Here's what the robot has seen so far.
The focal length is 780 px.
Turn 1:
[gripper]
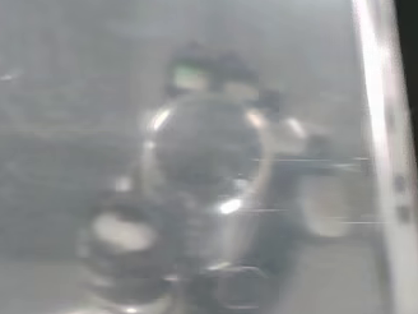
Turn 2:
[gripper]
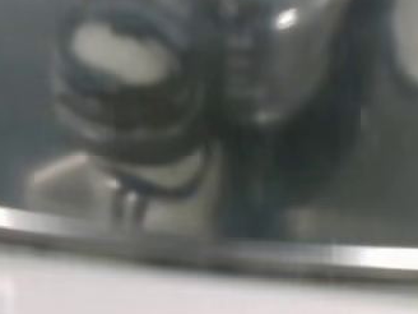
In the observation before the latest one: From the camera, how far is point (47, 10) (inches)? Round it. Around 9 inches
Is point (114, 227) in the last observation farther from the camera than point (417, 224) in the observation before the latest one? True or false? False
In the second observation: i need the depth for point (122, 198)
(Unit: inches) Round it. Around 6 inches
